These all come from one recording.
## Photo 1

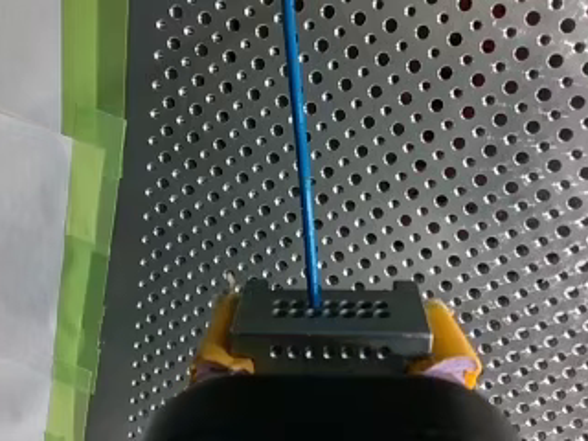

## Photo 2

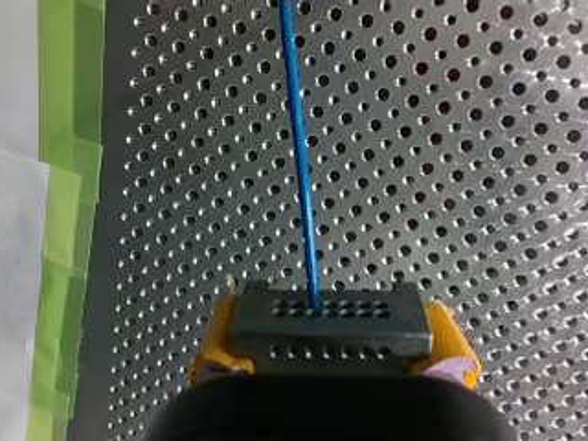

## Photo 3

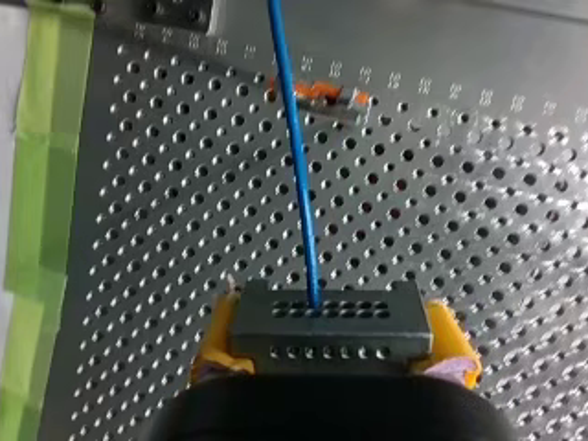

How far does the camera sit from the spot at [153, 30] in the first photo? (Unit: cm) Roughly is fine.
38 cm

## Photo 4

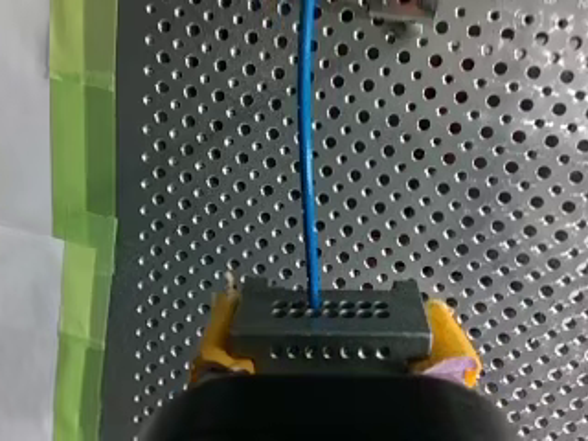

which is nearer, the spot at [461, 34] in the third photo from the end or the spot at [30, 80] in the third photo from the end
the spot at [461, 34] in the third photo from the end

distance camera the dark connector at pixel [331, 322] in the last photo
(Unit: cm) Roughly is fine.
12 cm

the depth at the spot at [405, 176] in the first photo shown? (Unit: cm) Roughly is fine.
37 cm

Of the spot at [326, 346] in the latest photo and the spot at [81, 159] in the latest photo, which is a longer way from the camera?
the spot at [81, 159] in the latest photo

